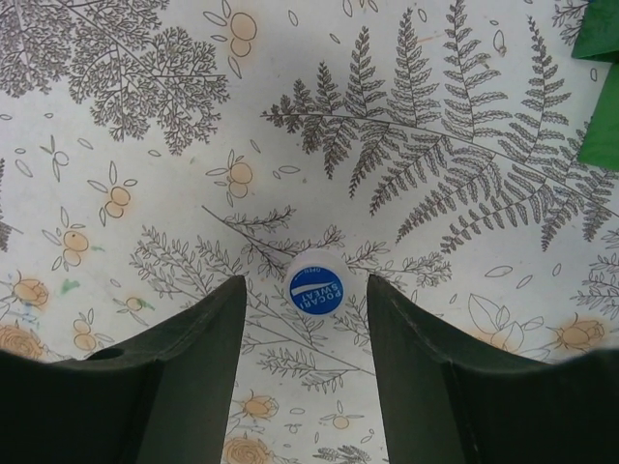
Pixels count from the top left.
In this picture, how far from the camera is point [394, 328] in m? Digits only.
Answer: 0.096
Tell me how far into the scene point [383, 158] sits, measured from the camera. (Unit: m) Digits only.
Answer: 0.166
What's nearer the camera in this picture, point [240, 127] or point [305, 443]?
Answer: point [240, 127]
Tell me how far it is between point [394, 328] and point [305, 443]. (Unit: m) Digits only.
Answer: 0.163
